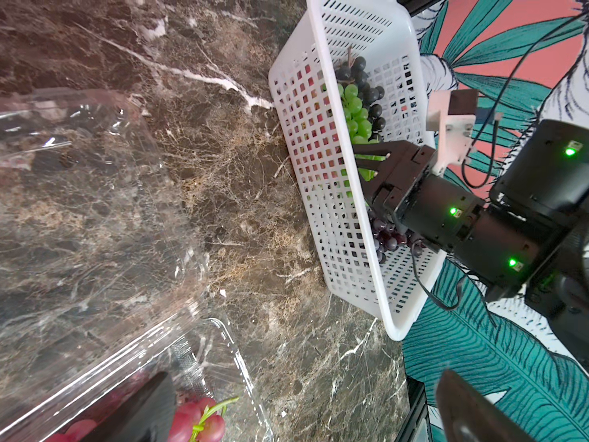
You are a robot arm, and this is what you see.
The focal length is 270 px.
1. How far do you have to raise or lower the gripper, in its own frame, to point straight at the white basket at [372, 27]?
Up 6.0 in
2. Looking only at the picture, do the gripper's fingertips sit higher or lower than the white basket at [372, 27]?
Lower
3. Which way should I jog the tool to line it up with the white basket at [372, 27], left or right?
Right
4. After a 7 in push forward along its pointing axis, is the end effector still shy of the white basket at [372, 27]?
Yes
